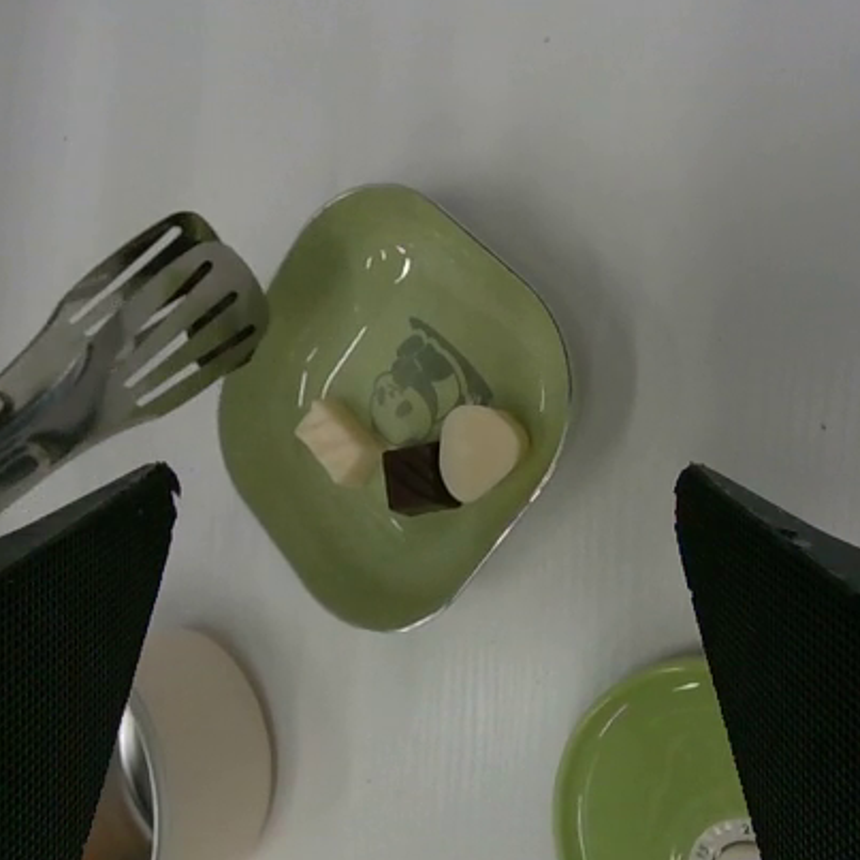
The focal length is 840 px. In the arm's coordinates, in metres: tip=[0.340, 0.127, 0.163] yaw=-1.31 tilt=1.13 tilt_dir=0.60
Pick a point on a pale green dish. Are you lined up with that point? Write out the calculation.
Pale green dish: pixel (404, 325)
Spot straight below the gripper: (688, 485)
Gap right in the image ≈ -0.112 m
Gap up in the image ≈ 0.064 m
Image right, in the arm's axes = (cos(yaw), sin(yaw)) = (cos(-1.31), sin(-1.31)) = (0.258, -0.966)
Image up, in the arm's axes = (-sin(yaw), cos(yaw)) = (0.966, 0.258)
Move = gap right * image right + gap up * image up = -0.112 * (0.258, -0.966) + 0.064 * (0.966, 0.258) = (0.033, 0.125) m
Target = tip + move = (0.340, 0.127) + (0.033, 0.125) = (0.373, 0.252) m
Distance to move = sqrt(0.033^2 + 0.125^2) = 0.129 m
Lined up (within 0.02 m)? 0.129 >= 0.02, so no
